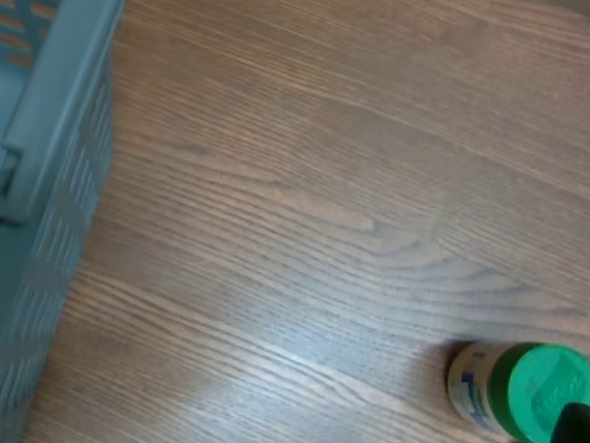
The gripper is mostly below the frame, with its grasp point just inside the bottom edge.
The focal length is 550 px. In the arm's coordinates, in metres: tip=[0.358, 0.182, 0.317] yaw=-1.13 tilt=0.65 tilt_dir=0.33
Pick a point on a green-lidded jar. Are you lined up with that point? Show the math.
Green-lidded jar: at (514, 379)
Where the gripper would land, going straight down: (183, 368)
Offset right in the picture ≈ 0.174 m
Offset up in the picture ≈ 0.000 m
Picture right, in the arm's axes = (cos(yaw), sin(yaw)) = (cos(-1.13), sin(-1.13)) = (0.427, -0.904)
Picture up, in the arm's axes = (-sin(yaw), cos(yaw)) = (0.904, 0.427)
Move = offset right × picture right + offset up × picture up = 0.174 × (0.427, -0.904) + 0.000 × (0.904, 0.427) = (0.074, -0.157) m
New position = tip + move = (0.358, 0.182) + (0.074, -0.157) = (0.432, 0.025) m
Distance to move = √(0.074² + (-0.157)²) = 0.174 m
Lined up (within 0.02 m)? 0.174 ≥ 0.02, so no
